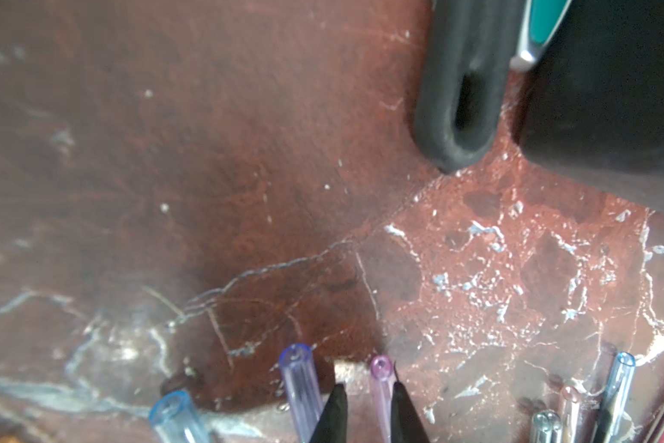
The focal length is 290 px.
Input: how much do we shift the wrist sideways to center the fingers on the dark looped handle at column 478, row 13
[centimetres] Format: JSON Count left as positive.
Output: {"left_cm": -2.8}
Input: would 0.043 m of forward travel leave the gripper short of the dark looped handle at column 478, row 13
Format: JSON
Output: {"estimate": false}
